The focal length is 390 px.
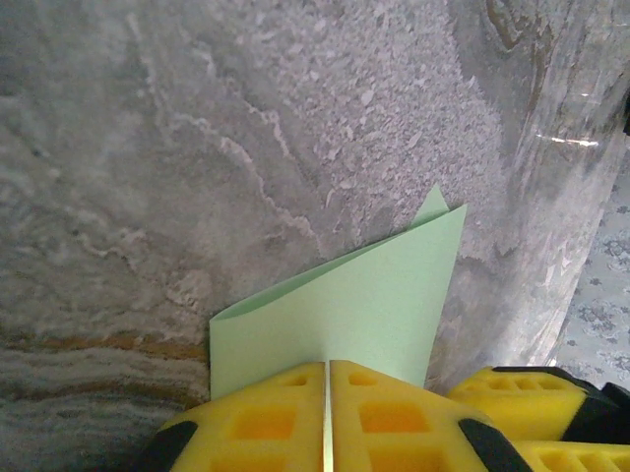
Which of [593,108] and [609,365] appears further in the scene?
[609,365]

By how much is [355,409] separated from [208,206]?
0.043 meters

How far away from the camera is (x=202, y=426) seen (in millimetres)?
62

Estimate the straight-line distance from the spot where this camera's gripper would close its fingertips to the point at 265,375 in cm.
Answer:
2.0

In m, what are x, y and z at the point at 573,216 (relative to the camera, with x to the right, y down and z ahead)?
(0.205, -0.016, 0.309)

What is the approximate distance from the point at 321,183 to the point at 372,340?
2.21 inches

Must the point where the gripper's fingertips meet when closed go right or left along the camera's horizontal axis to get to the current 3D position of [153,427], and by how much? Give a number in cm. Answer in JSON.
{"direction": "left", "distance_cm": 2.9}

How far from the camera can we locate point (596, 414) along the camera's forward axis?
0.557ft

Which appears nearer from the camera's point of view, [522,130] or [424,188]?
[424,188]

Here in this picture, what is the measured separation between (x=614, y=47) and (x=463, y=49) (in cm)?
19.9

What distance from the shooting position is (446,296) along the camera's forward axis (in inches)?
5.75

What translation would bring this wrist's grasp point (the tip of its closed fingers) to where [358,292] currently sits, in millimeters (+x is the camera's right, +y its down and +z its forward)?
(8, -21, 3)

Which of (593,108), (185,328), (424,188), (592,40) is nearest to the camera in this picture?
(185,328)

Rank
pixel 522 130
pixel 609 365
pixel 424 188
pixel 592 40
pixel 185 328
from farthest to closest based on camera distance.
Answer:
pixel 609 365 → pixel 592 40 → pixel 522 130 → pixel 424 188 → pixel 185 328

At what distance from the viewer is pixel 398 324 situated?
12.0cm

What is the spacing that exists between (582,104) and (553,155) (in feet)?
0.134

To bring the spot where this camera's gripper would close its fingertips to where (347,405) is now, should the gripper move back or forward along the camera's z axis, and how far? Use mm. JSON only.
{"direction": "back", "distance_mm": 25}

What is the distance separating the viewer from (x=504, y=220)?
0.171 meters

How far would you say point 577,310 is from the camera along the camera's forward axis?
60.8 cm

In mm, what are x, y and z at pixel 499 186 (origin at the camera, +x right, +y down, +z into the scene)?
(71, -20, 152)

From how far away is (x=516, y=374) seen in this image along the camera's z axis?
0.613 ft

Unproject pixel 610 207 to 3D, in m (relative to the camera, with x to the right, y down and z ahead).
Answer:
(0.413, -0.041, 0.543)

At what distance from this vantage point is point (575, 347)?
2.050ft

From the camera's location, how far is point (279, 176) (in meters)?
0.066

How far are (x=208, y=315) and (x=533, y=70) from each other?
142 millimetres

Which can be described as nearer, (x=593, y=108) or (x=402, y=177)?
(x=402, y=177)

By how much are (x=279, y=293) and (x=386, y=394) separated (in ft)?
0.091
